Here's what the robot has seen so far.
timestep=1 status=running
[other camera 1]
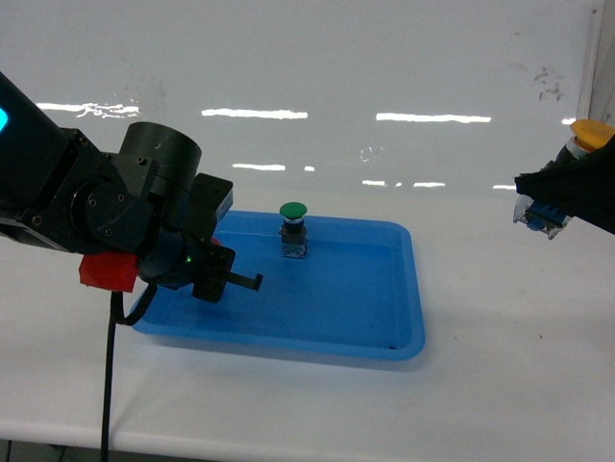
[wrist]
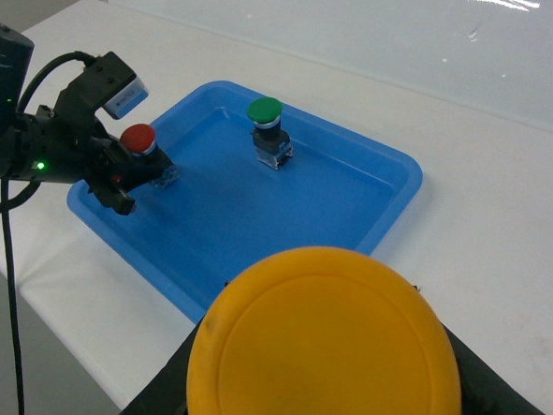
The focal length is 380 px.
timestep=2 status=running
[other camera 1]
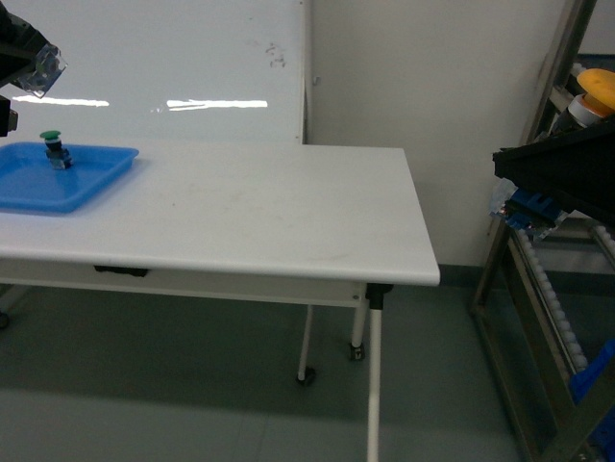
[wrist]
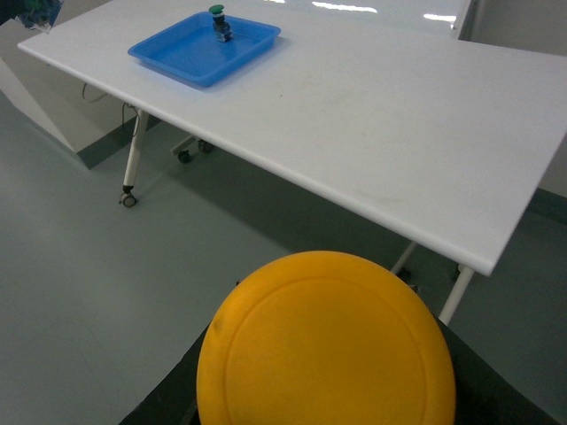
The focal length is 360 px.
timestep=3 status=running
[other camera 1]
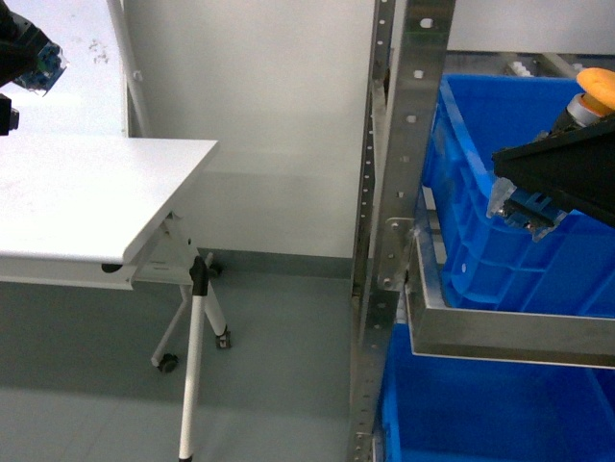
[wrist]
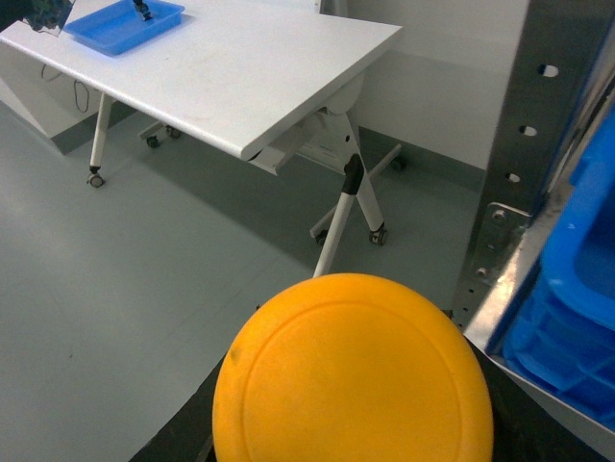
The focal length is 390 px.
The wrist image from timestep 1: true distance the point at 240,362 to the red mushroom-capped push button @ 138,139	0.37 m
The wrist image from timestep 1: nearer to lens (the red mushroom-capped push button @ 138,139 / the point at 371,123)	the red mushroom-capped push button @ 138,139
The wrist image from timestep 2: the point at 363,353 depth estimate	0.07 m
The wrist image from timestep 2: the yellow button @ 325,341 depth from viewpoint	0.07 m
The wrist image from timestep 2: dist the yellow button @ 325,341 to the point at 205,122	0.63 m
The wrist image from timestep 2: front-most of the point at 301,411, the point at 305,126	the point at 301,411
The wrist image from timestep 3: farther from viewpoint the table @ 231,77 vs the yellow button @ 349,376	the table
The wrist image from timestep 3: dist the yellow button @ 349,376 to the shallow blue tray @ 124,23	1.36 m
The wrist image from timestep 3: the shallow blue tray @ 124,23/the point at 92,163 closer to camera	the shallow blue tray @ 124,23
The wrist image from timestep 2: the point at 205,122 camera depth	0.65 m
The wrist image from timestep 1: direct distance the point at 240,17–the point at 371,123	0.33 m
